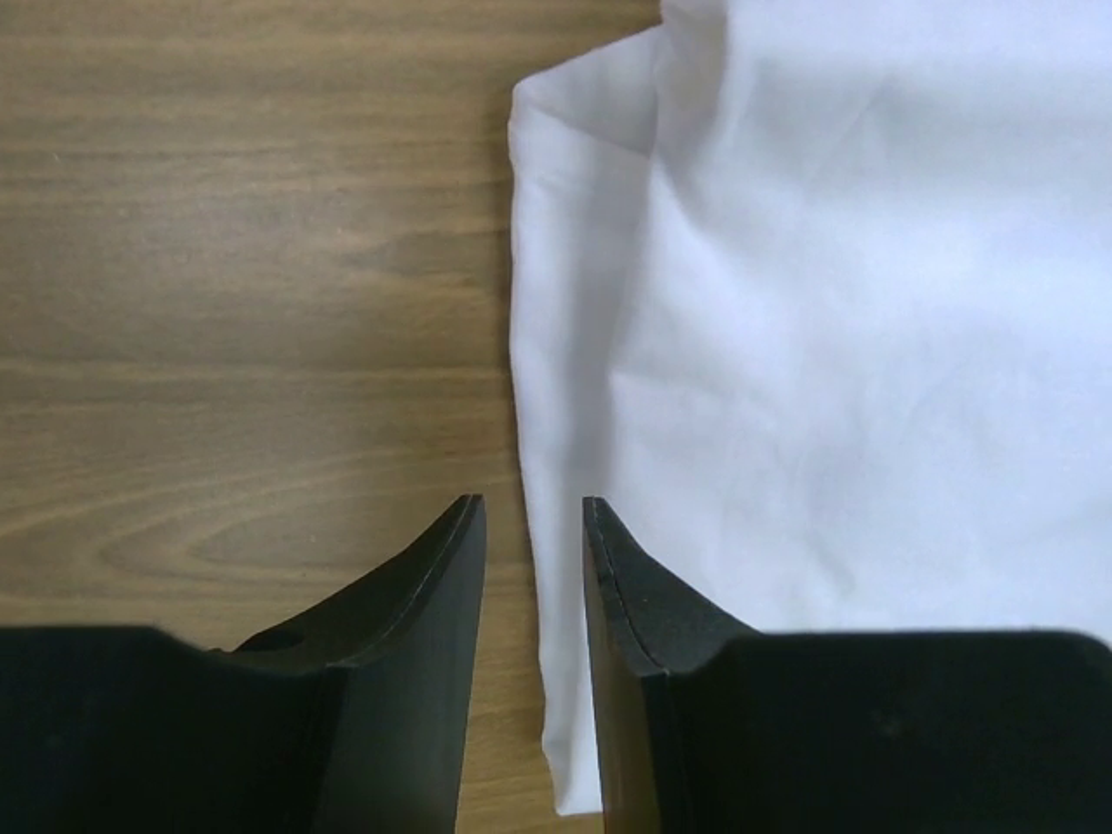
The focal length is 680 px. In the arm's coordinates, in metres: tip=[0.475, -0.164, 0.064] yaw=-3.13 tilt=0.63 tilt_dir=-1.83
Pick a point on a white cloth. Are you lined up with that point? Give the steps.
White cloth: pixel (812, 330)
Where the gripper would land if lowered vertically: (508, 453)
Error right in the image ≈ 0.070 m
Error up in the image ≈ 0.036 m
Image right, in the arm's axes = (cos(yaw), sin(yaw)) = (cos(-3.13), sin(-3.13)) = (-1.000, -0.012)
Image up, in the arm's axes = (-sin(yaw), cos(yaw)) = (0.012, -1.000)
Move = error right × image right + error up × image up = 0.070 × (-1.000, -0.012) + 0.036 × (0.012, -1.000) = (-0.070, -0.037) m
Target = tip + move = (0.475, -0.164) + (-0.070, -0.037) = (0.405, -0.201) m
Length of the move = √((-0.070)² + (-0.037)²) = 0.079 m
Lined up (within 0.02 m)? 0.079 ≥ 0.02, so no
